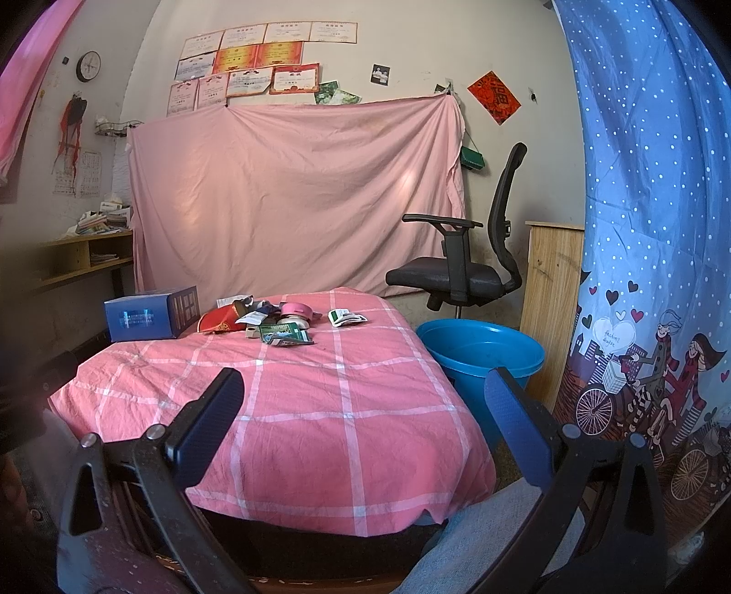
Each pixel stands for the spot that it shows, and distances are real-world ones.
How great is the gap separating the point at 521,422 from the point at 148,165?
1741 mm

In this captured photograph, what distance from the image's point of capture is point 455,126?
1.283 meters

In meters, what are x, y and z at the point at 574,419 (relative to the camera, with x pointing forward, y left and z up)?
(0.393, -0.426, -0.255)

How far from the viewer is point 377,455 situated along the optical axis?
0.677 ft

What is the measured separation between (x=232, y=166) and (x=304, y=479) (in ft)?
4.738

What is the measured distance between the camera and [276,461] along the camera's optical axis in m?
0.199

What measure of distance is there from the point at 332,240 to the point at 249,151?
64.9cm

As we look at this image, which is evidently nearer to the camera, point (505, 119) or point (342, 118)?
point (342, 118)

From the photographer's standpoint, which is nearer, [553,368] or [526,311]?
[553,368]

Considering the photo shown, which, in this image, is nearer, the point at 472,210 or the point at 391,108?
the point at 391,108

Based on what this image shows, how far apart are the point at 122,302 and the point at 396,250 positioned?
1.263 meters

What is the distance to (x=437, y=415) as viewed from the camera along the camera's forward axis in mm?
246

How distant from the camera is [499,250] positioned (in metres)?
0.815

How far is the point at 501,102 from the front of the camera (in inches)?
53.36

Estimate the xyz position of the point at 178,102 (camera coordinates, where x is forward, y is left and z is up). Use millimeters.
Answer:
(1088, 1059, 1100)

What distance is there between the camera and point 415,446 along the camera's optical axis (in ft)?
0.691

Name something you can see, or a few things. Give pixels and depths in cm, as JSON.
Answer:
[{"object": "white-and-green packet", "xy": [345, 316], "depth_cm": 46.3}, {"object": "blue tub", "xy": [480, 352], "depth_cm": 59.4}, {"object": "pink tape roll", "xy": [296, 311], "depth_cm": 45.2}, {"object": "table", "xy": [347, 425], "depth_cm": 23.6}, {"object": "red pouch", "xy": [219, 321], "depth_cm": 41.0}]

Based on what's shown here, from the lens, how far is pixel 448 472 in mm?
190
